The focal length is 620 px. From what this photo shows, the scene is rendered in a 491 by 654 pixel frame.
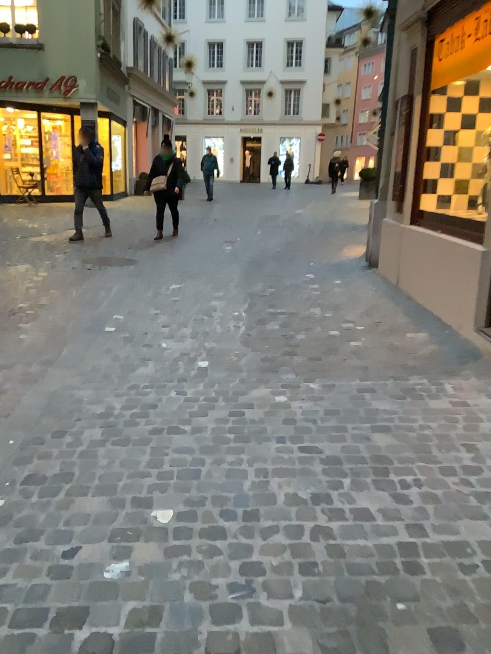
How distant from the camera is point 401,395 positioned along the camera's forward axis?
339cm

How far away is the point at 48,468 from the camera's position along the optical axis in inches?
103

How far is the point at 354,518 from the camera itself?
2257 millimetres

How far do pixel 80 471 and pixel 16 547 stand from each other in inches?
20.5

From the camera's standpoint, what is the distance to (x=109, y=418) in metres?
3.10

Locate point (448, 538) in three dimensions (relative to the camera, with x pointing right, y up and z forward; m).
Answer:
(0.69, -0.72, 2.14)

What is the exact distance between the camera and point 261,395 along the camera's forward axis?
3402 mm

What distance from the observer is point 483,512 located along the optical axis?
229 centimetres

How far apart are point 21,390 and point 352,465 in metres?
1.89

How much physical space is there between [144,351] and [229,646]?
2.60 meters

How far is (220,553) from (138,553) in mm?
271

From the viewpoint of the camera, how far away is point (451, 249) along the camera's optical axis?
4.66 m

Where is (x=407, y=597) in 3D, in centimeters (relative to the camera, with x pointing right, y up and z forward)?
(48, -81, 187)

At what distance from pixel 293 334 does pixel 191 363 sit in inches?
37.0

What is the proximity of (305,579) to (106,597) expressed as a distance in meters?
0.61

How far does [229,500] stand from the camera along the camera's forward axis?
2.37 meters

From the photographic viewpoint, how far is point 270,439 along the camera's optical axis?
9.44 feet

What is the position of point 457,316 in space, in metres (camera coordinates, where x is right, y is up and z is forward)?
(1.55, 0.07, 4.59)
